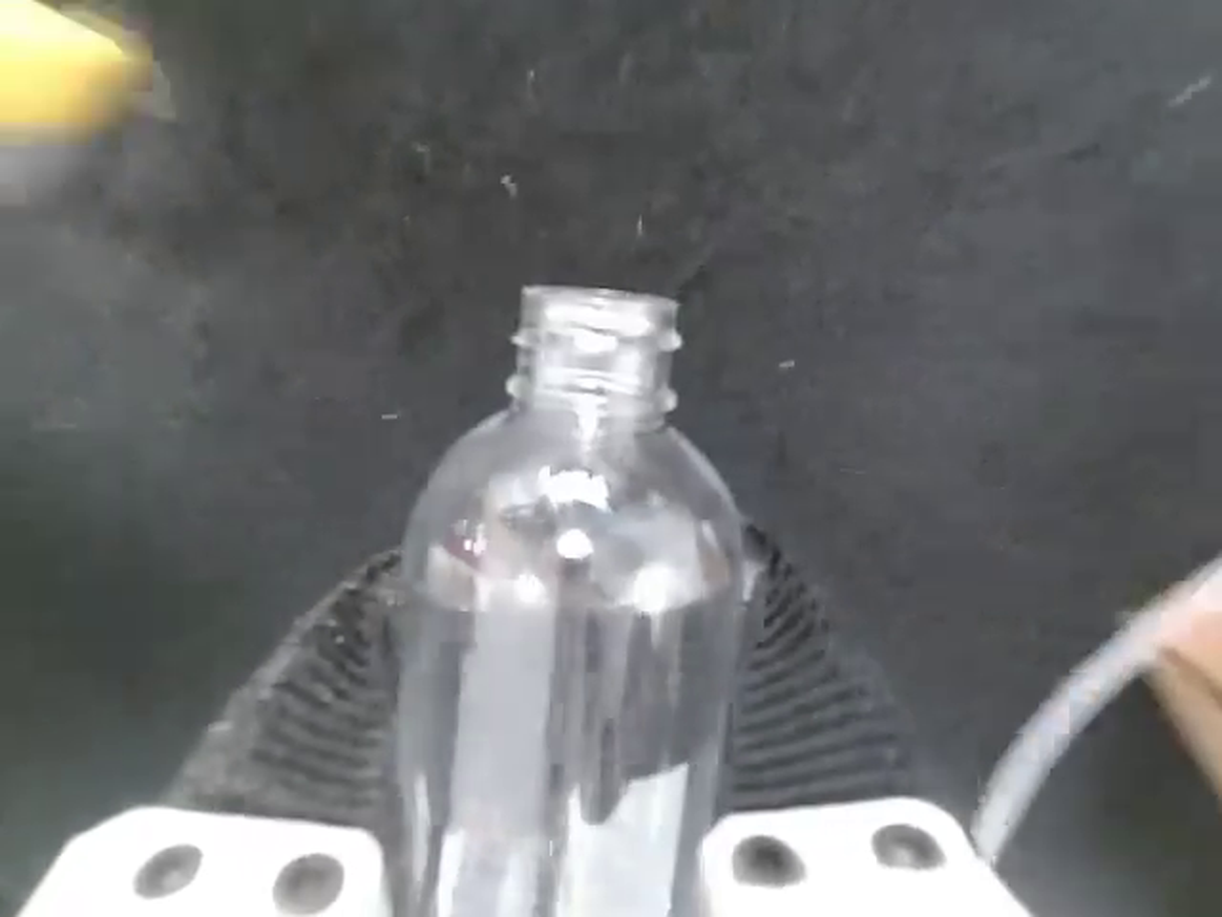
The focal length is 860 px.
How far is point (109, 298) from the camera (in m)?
0.131
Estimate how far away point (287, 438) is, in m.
0.137
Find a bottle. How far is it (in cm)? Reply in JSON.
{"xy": [569, 591], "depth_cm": 10.0}
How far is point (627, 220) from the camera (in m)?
0.125
